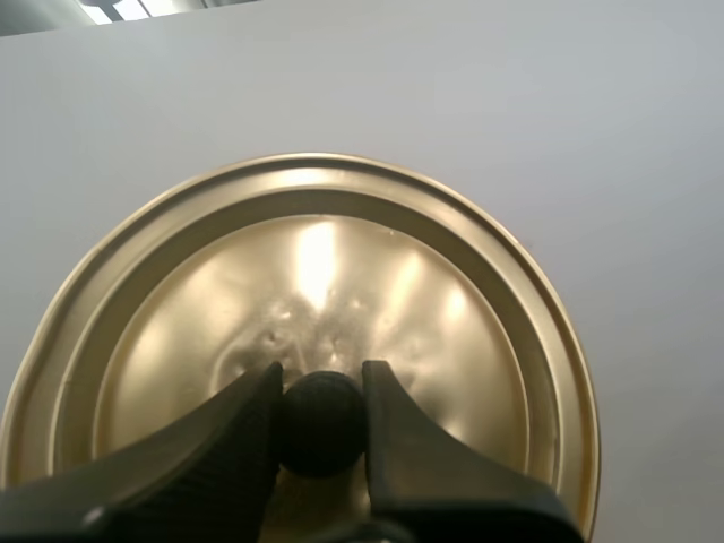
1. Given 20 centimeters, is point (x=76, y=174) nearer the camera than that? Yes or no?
no
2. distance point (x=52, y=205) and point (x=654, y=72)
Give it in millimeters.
approx. 554 millimeters
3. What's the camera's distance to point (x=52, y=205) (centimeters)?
approx. 37.5 centimeters
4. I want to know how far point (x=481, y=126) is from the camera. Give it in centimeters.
approx. 39.9 centimeters
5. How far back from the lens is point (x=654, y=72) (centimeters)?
approx. 40.5 centimeters
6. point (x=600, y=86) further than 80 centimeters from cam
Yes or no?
no
